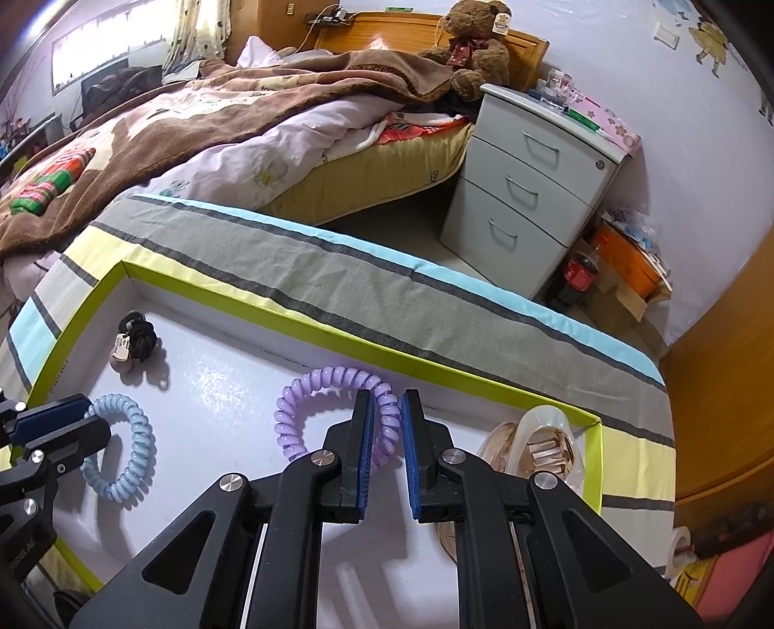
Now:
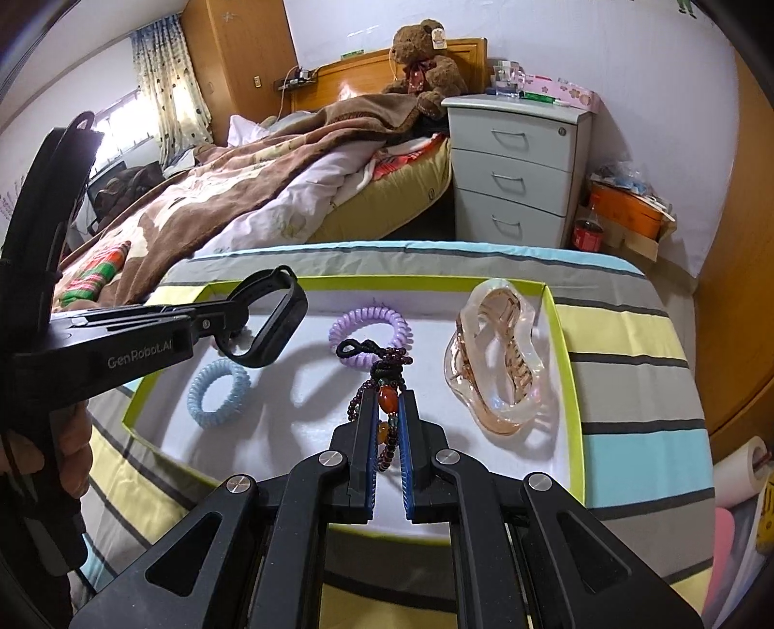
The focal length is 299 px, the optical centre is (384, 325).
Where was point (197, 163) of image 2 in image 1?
[199, 76]
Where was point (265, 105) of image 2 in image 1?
[289, 34]
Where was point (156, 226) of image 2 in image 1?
[128, 136]
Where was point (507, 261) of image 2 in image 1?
[543, 337]
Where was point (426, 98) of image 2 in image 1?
[465, 76]
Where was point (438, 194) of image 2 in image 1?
[441, 178]
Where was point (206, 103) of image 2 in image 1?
[231, 17]
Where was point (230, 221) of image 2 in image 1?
[201, 150]
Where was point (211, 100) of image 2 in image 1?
[237, 16]
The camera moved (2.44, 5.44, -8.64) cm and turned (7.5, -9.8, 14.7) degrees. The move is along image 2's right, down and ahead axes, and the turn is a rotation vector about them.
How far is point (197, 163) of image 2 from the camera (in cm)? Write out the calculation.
Same point in image 1: (199, 76)
Lens distortion: too large to triangulate
Depth ≈ 174.5 cm
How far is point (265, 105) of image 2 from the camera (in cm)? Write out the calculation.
Same point in image 1: (289, 34)
Lens distortion: too large to triangulate
Depth ≈ 150.5 cm
